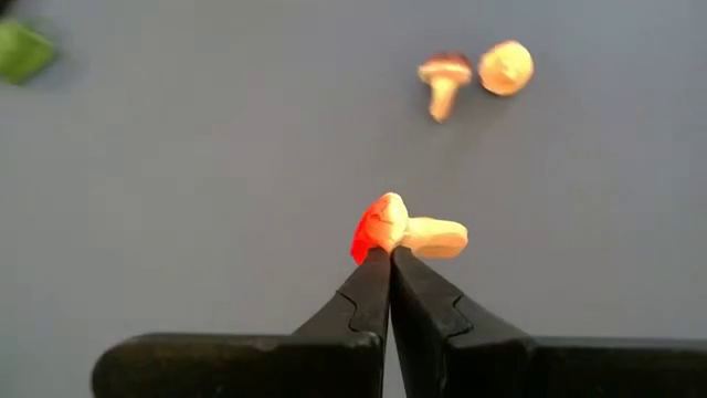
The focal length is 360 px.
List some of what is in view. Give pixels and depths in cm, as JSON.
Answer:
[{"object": "small mushroom", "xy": [403, 231], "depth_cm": 11.1}, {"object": "stem", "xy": [439, 238], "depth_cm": 11.6}]

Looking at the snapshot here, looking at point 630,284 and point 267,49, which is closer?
point 630,284

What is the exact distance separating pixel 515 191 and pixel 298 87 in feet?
0.457

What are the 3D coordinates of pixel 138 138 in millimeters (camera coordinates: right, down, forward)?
(-134, -39, 218)

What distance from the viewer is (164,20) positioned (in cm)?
24.6

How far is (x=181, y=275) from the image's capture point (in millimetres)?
189

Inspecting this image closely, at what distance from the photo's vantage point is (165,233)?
197 millimetres

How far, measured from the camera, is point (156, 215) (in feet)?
0.660

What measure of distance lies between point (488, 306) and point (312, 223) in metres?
0.098

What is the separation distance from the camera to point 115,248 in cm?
19.7

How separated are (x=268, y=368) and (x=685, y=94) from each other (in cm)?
26.3

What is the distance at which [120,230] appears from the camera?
200mm

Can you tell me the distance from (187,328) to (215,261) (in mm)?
36

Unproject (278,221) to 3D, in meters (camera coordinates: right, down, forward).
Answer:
(-0.042, 0.010, 0.194)

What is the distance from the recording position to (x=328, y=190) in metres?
0.197

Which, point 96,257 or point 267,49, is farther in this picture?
point 267,49

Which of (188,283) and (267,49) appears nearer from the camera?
(188,283)

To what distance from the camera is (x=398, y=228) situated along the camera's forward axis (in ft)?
0.360
